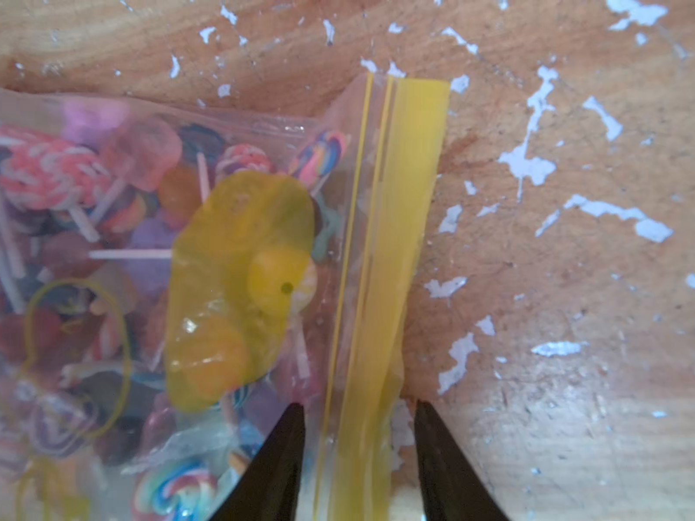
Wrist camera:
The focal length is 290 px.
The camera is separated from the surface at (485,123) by 9.7 cm.
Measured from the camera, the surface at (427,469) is 6.8 cm away.
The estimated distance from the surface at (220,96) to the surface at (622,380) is 17.1 cm.
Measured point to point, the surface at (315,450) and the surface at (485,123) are 12.3 cm apart.
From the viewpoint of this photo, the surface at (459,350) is 10.2 cm away.
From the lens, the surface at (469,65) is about 9.7 cm away.
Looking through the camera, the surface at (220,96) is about 11.4 cm away.
